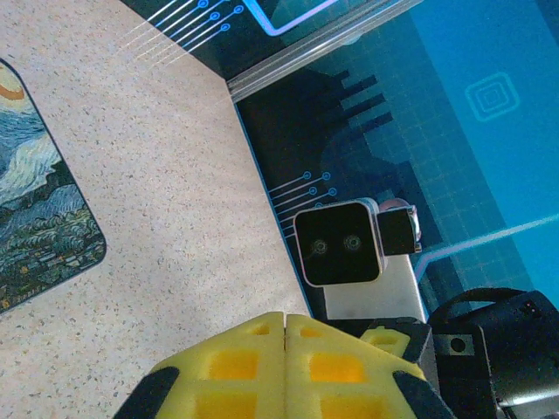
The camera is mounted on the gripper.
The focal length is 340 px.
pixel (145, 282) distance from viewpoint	324 mm
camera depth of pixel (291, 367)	63 mm
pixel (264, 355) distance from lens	68 mm
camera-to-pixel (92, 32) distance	397 mm
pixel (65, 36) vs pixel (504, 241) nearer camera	pixel (65, 36)
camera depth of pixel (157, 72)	504 mm
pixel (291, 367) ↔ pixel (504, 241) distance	698 mm
